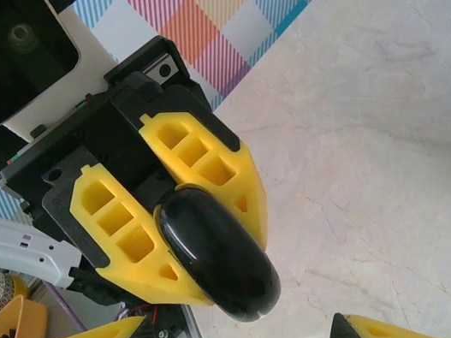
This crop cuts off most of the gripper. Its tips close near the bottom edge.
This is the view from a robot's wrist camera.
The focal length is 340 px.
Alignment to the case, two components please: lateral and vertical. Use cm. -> Left: 0.7cm; up: 1.7cm
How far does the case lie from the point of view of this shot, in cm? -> 9.6cm
